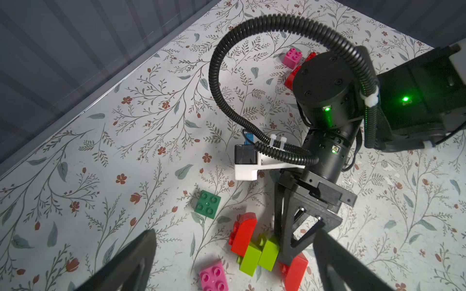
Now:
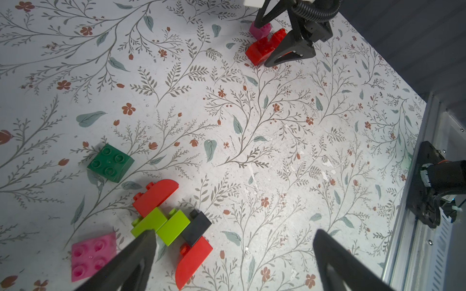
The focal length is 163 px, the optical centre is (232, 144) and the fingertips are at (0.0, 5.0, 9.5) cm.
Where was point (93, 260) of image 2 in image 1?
[215, 284]
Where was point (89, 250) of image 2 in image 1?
[212, 276]
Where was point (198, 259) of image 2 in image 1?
[299, 273]
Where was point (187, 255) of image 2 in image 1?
[288, 273]
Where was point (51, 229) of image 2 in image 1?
[179, 261]
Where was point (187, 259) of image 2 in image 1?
[287, 276]
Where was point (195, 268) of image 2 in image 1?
[299, 281]
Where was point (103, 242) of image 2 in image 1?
[219, 268]
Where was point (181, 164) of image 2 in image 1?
[255, 194]
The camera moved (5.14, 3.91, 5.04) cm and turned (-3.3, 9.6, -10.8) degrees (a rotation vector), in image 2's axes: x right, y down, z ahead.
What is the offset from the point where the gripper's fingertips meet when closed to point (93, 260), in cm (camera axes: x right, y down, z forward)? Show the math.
Same point in image 1: (215, 284)
Lens distortion: small
With the camera's turn undone = (215, 284) rotated by (3.3, -9.6, 10.8) degrees = (163, 266)
Parallax in x = 163 − 93 = 70 px
Pixels from centre = 163 − 232 = -69 px
Depth = (focal length × move right − pixels from centre × move ahead) / parallax = (163 × 5.14 − (-69) × 5.04) / 70 = (837.82 − (-347.76)) / 70 = 1185.58 / 70 = 16.9 cm
Right of the camera ≈ -14.5 cm
Down from the camera ≈ 11.3 cm
Offset = (right, down, depth) − fingertips = (-14.5, 11.3, 16.9) − (0.0, 5.0, 9.5) = (-14.5, 6.3, 7.4) cm
Is that point where the fingertips would close? no
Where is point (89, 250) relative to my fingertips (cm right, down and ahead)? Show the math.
Same point in image 1: (212, 276)
Lens distortion: small
With the camera's turn undone = (212, 276) rotated by (3.3, -9.6, 10.8) degrees = (161, 258)
Parallax in x = 161 − 89 = 72 px
Pixels from centre = 161 − 232 = -71 px
Depth = (focal length × move right − pixels from centre × move ahead) / parallax = (163 × 5.14 − (-71) × 5.04) / 72 = (837.82 − (-357.84)) / 72 = 1195.66 / 72 = 16.6 cm
Right of the camera ≈ -14.6 cm
Down from the camera ≈ 10.1 cm
Offset = (right, down, depth) − fingertips = (-14.6, 10.1, 16.6) − (0.0, 5.0, 9.5) = (-14.6, 5.1, 7.1) cm
Is that point where the fingertips would close? no
